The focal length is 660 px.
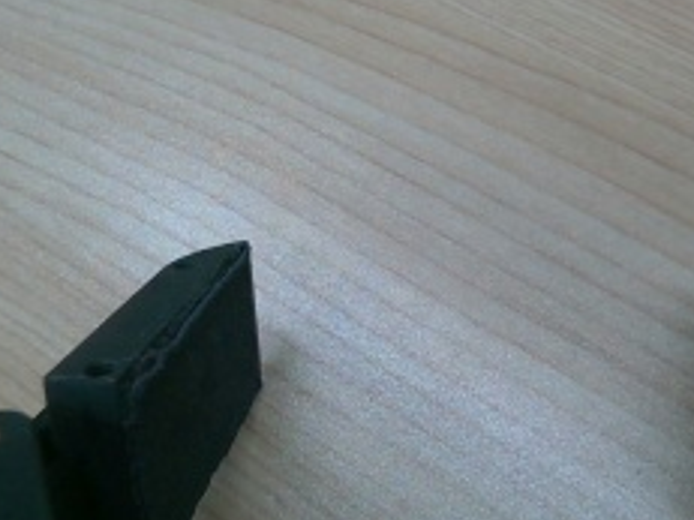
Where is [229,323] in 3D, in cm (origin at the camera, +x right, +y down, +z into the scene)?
(-1.4, 0.7, 8.1)

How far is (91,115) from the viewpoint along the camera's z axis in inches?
5.42

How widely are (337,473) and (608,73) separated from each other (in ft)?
0.304

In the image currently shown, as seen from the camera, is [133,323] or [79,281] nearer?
[133,323]

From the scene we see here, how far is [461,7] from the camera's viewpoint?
14.0 centimetres

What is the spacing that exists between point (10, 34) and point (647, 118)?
13.6cm

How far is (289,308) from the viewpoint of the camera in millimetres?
113

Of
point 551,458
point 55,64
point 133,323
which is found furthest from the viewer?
point 55,64

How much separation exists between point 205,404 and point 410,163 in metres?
0.065

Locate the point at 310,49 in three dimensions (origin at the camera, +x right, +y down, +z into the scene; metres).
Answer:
(-0.007, -0.045, 0.139)

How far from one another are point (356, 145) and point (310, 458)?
5.8 cm

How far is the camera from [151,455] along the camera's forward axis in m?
0.064

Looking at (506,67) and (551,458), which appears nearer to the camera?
(551,458)

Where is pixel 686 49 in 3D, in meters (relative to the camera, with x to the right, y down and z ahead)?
(0.071, -0.044, 0.127)

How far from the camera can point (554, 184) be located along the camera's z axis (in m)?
0.116

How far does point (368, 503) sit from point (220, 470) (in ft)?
0.074

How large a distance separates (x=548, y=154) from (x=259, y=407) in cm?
6.8

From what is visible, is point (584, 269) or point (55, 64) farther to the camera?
point (55, 64)

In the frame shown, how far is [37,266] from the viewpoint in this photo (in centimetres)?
12.3

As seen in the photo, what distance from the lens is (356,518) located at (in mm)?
96

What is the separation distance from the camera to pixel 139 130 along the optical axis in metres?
0.134

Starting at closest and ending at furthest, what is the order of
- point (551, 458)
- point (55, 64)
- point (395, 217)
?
point (551, 458) → point (395, 217) → point (55, 64)

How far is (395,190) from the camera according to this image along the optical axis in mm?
120
